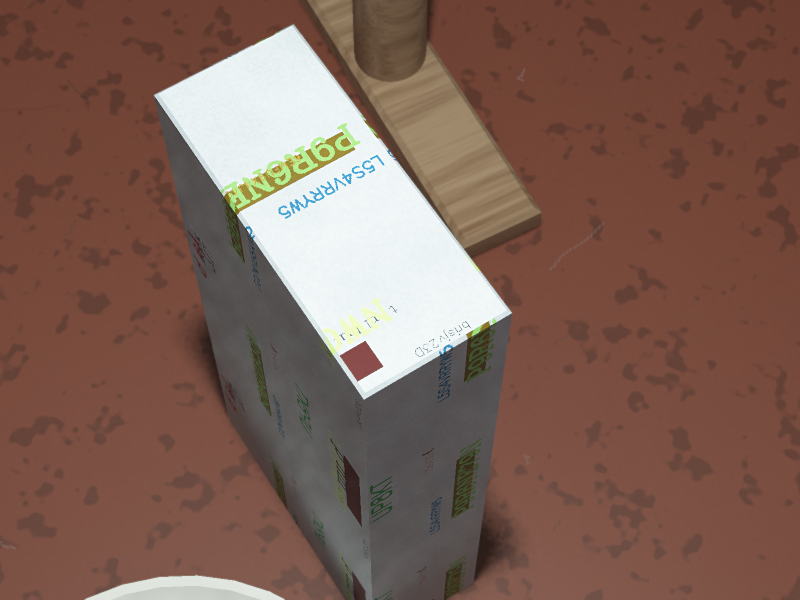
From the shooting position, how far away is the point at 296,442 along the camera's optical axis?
0.41 m

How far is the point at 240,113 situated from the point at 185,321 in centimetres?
18.9

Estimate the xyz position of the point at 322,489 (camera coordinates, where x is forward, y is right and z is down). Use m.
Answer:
(0.415, -0.020, 0.049)

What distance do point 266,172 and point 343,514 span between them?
0.11 m

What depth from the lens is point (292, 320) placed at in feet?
1.11

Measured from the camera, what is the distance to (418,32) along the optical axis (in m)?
0.54

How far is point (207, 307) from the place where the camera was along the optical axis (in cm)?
43.2

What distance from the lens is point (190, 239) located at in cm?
40.1

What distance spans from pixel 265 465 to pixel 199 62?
0.534ft

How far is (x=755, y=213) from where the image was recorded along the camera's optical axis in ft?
1.79

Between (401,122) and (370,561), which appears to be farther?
(401,122)

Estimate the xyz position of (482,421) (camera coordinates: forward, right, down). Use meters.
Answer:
(0.368, 0.019, 0.028)

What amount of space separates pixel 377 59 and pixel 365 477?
0.23 m

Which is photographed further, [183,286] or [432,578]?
[183,286]

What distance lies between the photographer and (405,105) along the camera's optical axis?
0.55 meters

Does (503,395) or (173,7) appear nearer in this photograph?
(503,395)

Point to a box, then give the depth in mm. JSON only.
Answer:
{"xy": [339, 320], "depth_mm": 323}

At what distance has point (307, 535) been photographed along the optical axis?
0.48 metres
